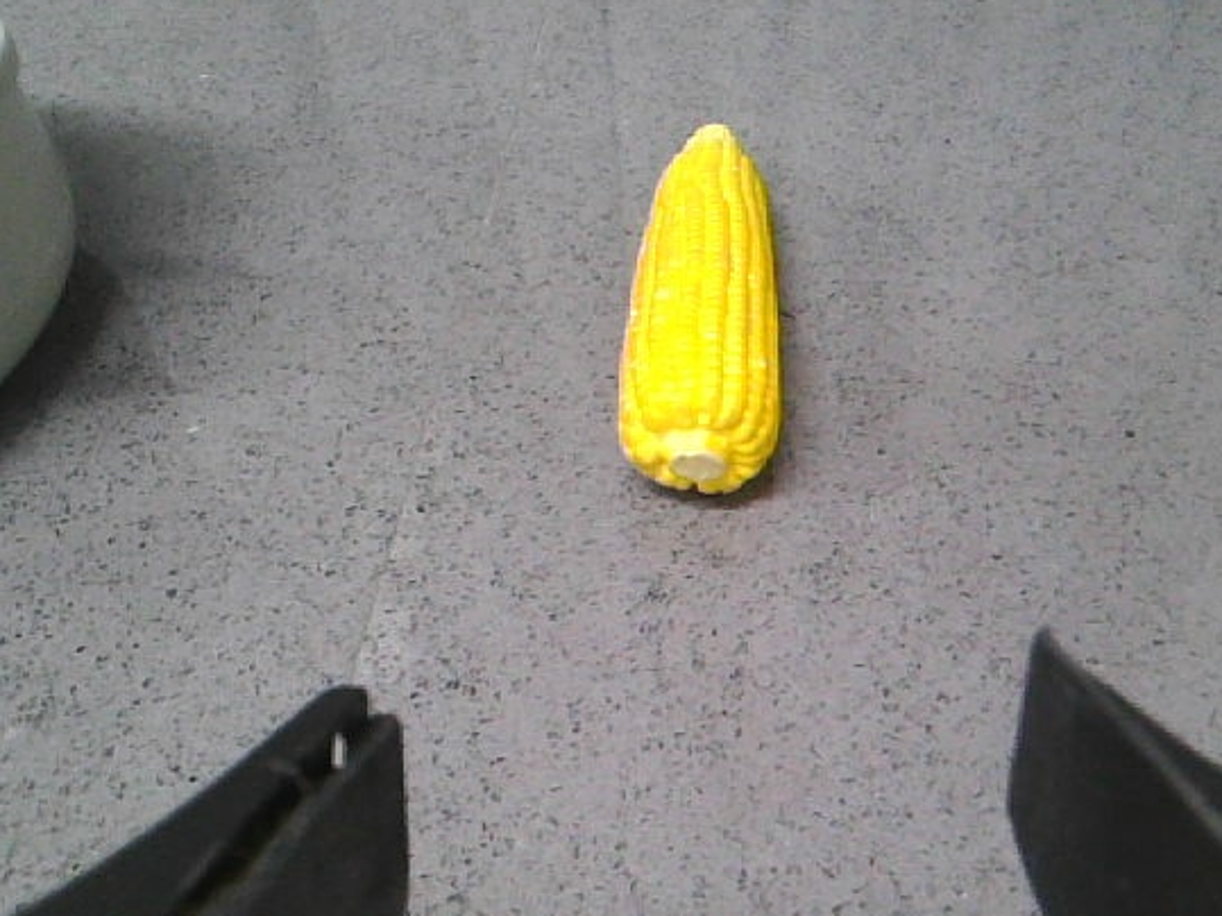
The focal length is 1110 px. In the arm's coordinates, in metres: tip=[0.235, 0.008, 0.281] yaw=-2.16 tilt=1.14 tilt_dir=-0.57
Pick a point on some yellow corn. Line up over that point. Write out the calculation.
Yellow corn: pixel (699, 420)
Going straight down, the gripper lands: below the image
Gap right in the image ~ -0.003 m
Gap up in the image ~ 0.181 m
Image right, in the arm's axes = (cos(yaw), sin(yaw)) = (cos(-2.16), sin(-2.16)) = (-0.556, -0.831)
Image up, in the arm's axes = (-sin(yaw), cos(yaw)) = (0.831, -0.556)
Move = gap right * image right + gap up * image up = -0.003 * (-0.556, -0.831) + 0.181 * (0.831, -0.556) = (0.152, -0.098) m
Goal = tip + move = (0.235, 0.008) + (0.152, -0.098) = (0.387, -0.090) m
Length of the move = sqrt(0.152**2 + (-0.098)**2) = 0.181 m
Lined up already (within 0.02 m)? 0.181 >= 0.02, so no
